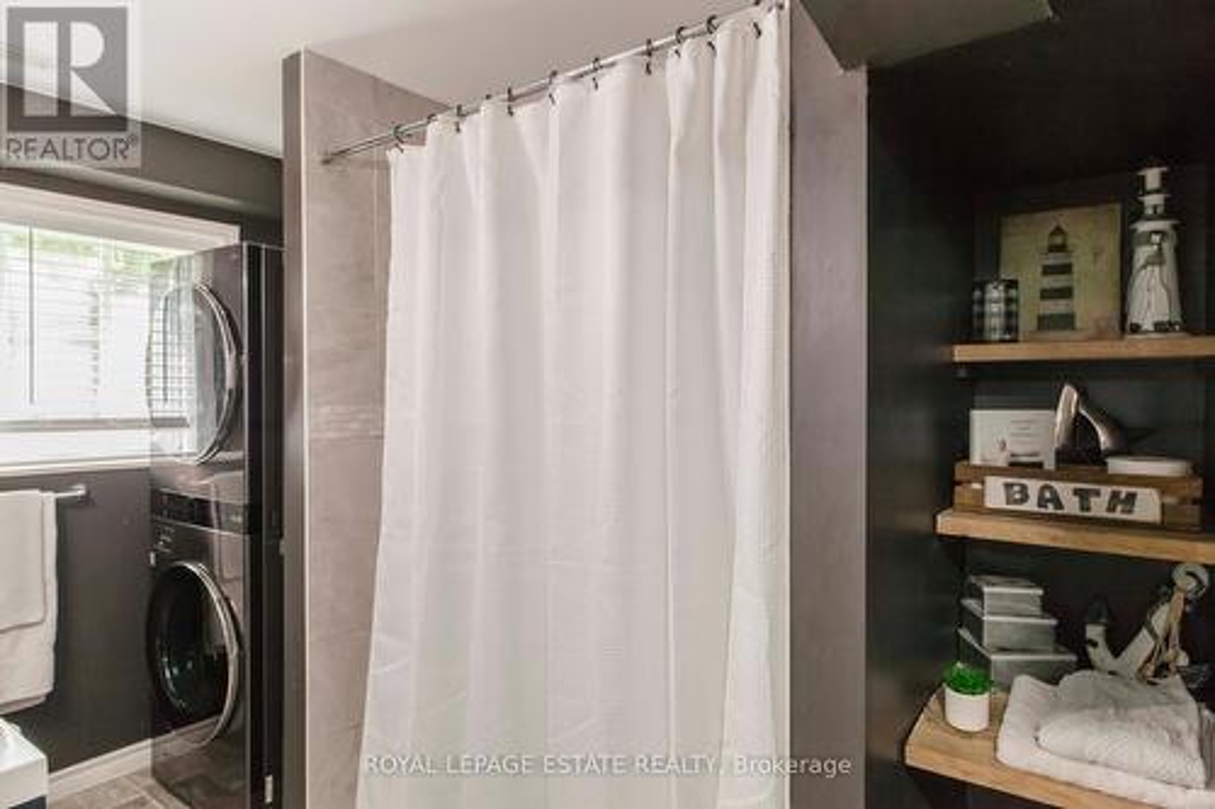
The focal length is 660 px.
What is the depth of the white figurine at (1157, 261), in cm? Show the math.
Endpoints: (1145, 167), (1154, 334)
Actual size ≈ 30.1 cm
Size in pixels = √((1154 − 1145)² + (334 − 167)²) = 167 px
Depth = focal length × actual size ÷ size in pixels = 660 × 30.1 ÷ 167 = 119.0 cm
